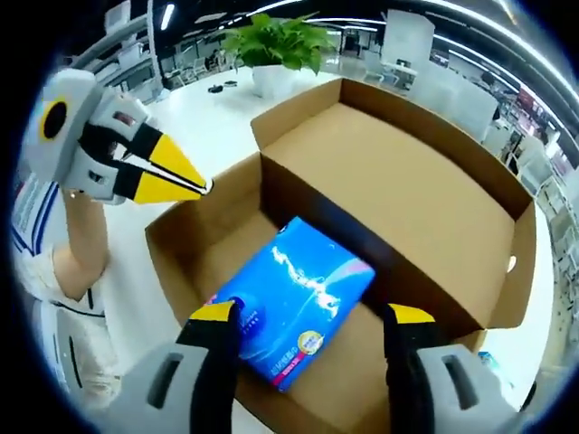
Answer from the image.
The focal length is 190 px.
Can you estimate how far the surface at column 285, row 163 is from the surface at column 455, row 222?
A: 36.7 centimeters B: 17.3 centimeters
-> B
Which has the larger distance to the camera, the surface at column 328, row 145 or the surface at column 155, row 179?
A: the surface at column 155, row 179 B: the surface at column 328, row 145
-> B
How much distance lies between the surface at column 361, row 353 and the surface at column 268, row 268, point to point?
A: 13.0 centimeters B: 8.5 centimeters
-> A
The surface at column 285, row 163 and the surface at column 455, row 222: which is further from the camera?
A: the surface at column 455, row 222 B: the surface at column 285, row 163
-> B
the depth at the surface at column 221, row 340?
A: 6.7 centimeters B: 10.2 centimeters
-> A
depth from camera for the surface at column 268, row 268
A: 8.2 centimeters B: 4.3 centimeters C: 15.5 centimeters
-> C
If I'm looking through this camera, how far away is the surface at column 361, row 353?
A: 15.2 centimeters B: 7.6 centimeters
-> A
